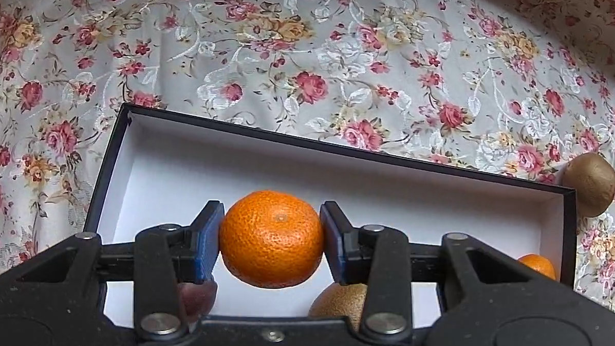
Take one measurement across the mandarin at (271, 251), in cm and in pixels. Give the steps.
True span ≈ 3.3 cm
Edges: (271, 191), (271, 288)
Span in pixels = 288 - 191 = 97 px
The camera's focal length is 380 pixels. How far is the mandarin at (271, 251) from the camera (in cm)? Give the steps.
Distance = focal length · true span / span in pixels = 380 · 3.3 / 97 = 12.9 cm
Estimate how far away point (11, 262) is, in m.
0.21
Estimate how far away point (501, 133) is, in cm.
26.6
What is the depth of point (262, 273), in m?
0.12
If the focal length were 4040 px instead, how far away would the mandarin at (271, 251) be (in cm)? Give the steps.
Distance = focal length · true span / span in pixels = 4040 · 3.3 / 97 = 137.4 cm
